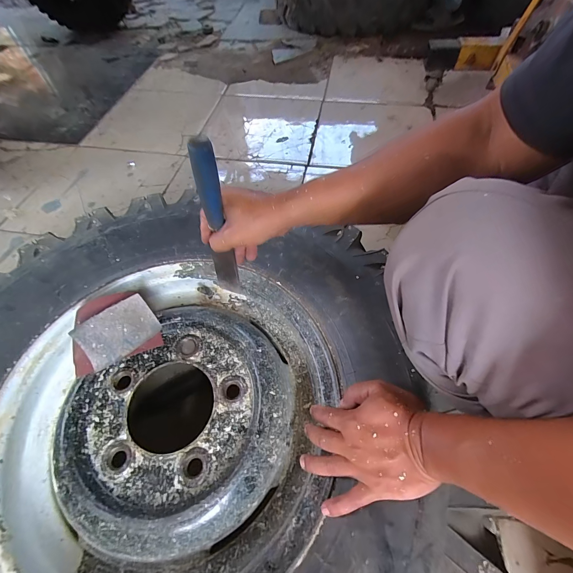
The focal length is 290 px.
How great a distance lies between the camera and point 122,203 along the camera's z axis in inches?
33.18

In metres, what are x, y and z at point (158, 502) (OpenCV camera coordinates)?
(-0.148, 0.250, 0.339)

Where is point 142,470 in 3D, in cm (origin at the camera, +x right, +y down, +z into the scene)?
(-17.5, 22.3, 35.6)

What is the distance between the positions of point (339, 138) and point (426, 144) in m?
0.784

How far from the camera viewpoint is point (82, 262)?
460 mm

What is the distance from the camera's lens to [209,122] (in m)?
1.055

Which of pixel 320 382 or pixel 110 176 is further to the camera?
pixel 110 176

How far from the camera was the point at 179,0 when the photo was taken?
5.580 ft

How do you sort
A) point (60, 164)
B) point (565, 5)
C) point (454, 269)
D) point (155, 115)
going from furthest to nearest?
point (155, 115)
point (60, 164)
point (565, 5)
point (454, 269)

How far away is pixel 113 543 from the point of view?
31.2 cm

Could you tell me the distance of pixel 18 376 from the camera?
40.1 cm

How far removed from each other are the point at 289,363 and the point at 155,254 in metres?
0.282

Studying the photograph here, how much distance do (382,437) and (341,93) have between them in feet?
4.044

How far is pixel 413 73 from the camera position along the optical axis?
3.821 feet

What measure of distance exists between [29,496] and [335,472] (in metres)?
0.368

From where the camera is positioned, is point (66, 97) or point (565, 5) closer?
point (565, 5)

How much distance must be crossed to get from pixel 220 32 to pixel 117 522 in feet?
6.718

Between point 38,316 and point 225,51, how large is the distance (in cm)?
149.8

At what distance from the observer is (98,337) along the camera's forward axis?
0.412m

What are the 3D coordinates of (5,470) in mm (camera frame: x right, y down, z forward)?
(-336, 221, 351)

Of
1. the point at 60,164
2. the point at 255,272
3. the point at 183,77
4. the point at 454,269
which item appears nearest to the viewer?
the point at 454,269

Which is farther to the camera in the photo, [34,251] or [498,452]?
[34,251]

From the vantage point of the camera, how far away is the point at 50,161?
977mm
